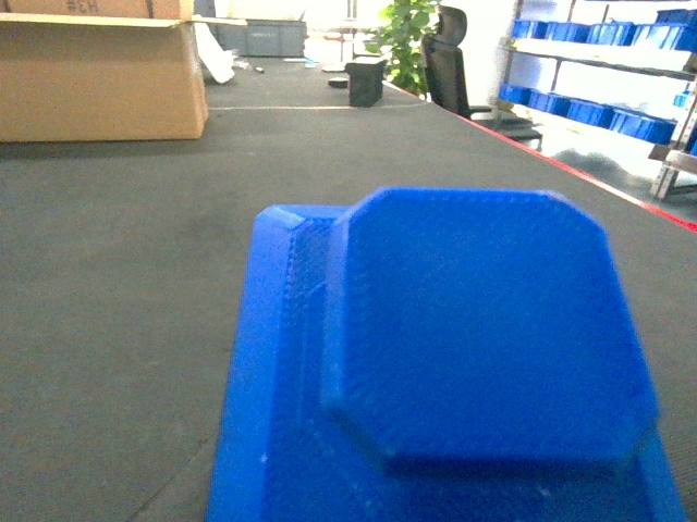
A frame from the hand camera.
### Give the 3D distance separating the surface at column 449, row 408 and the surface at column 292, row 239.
Measured point to point, the surface at column 449, row 408 and the surface at column 292, row 239 are 1.6 inches apart.

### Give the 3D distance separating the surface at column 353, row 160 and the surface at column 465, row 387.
Measured point to point, the surface at column 353, row 160 and the surface at column 465, row 387 are 36.4 inches apart.

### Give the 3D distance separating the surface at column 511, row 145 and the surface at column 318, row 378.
Measured point to point, the surface at column 511, row 145 and the surface at column 318, row 378 are 45.2 inches apart.

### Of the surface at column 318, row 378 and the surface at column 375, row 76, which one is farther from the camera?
Seen from the camera, of the surface at column 375, row 76 and the surface at column 318, row 378 the further one is the surface at column 375, row 76.

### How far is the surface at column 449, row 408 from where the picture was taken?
The camera sees the surface at column 449, row 408 at a depth of 2.3 inches.

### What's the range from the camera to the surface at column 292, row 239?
The surface at column 292, row 239 appears at a camera distance of 3.2 inches.

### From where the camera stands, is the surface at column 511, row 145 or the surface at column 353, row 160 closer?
Between the surface at column 353, row 160 and the surface at column 511, row 145, the nearer to the camera turns out to be the surface at column 353, row 160.

